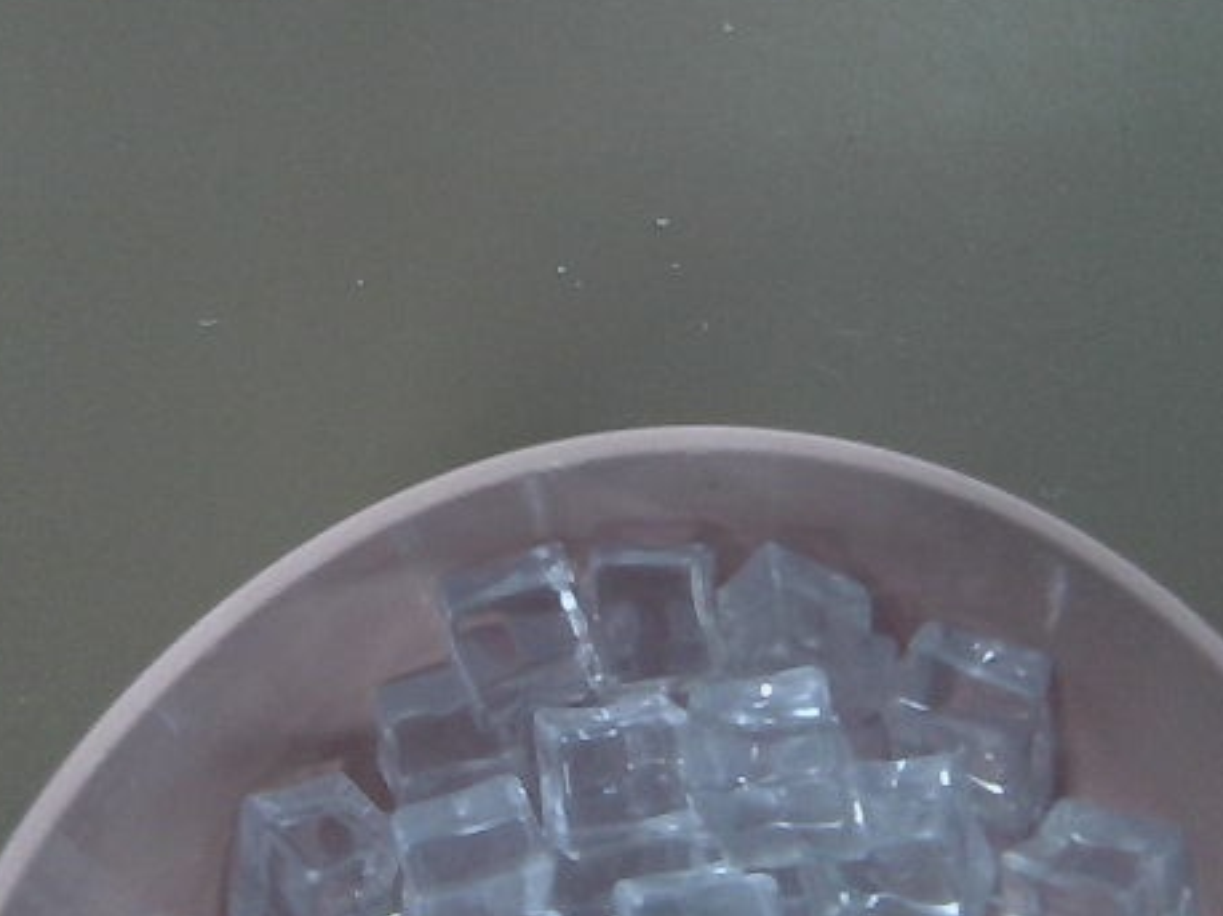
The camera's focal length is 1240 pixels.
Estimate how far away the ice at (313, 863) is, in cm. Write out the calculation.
True size ≈ 2.6 cm
Edge pixels: (233, 863), (396, 863)
Size in pixels = 396 − 233 = 163 px
Distance from the camera = focal length × true size ÷ size in pixels = 1240 × 2.6 ÷ 163 = 19.8 cm
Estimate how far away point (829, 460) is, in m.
0.17
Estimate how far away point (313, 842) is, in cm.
19.8
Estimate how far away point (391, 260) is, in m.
0.27
